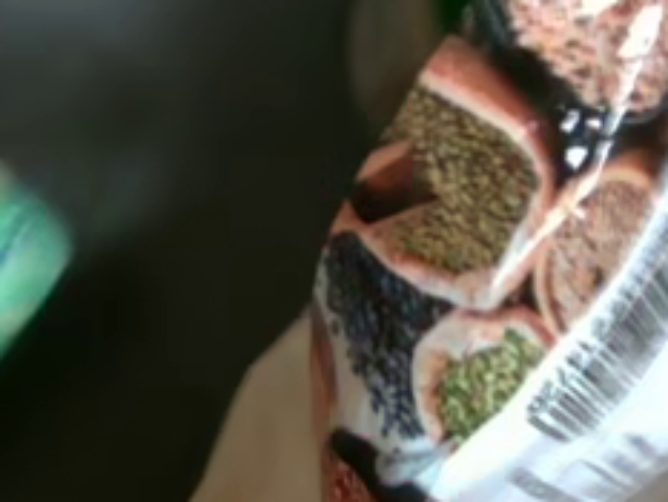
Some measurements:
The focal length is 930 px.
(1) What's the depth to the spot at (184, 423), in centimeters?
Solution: 19.9 cm.
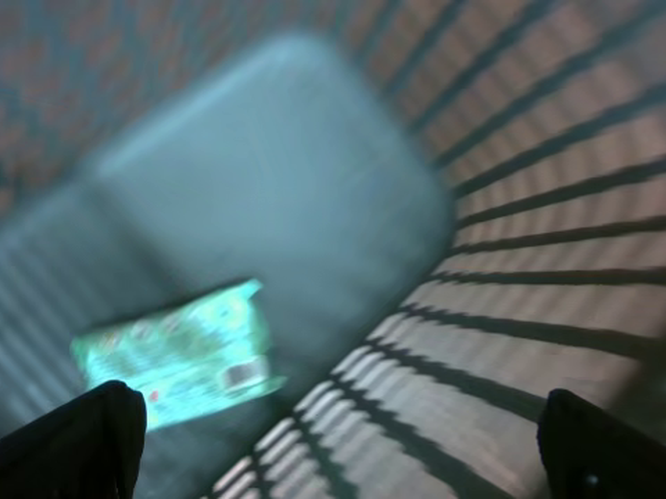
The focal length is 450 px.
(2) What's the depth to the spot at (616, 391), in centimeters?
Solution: 14.5 cm.
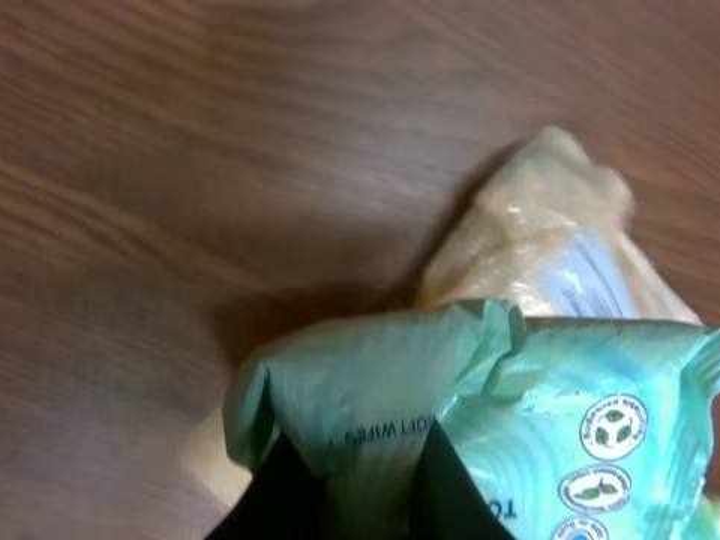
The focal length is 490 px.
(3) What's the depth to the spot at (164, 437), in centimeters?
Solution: 22.7 cm.
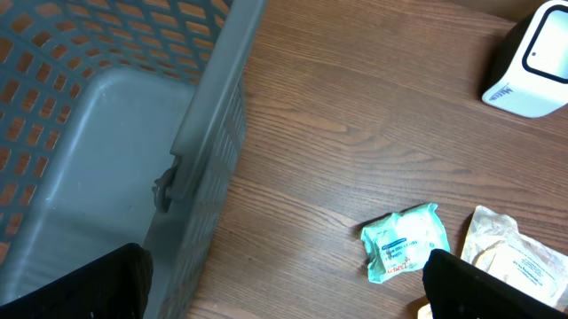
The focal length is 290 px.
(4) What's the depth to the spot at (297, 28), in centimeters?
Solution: 44.5 cm.
